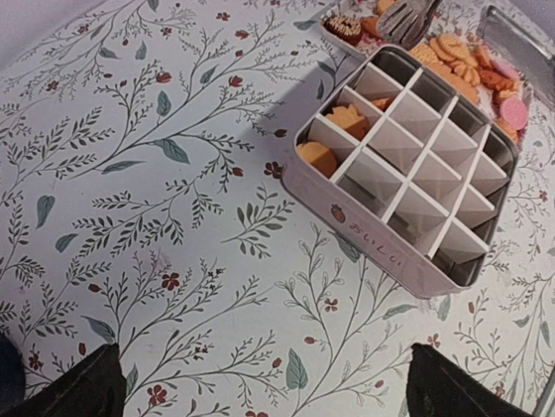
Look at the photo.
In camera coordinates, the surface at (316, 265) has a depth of 27.1 cm.
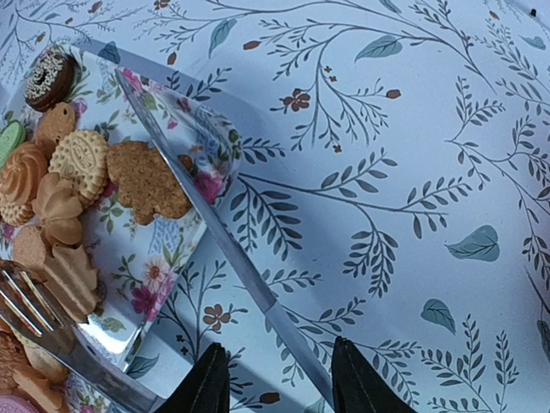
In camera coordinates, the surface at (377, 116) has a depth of 13.6 cm.
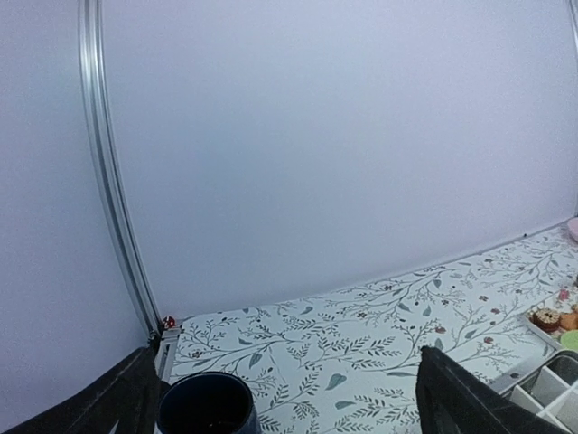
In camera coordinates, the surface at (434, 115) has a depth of 51.6 cm.
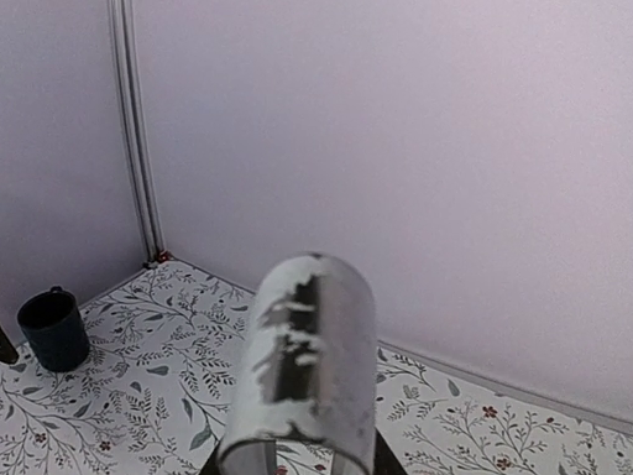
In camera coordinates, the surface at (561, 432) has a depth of 40.7 cm.
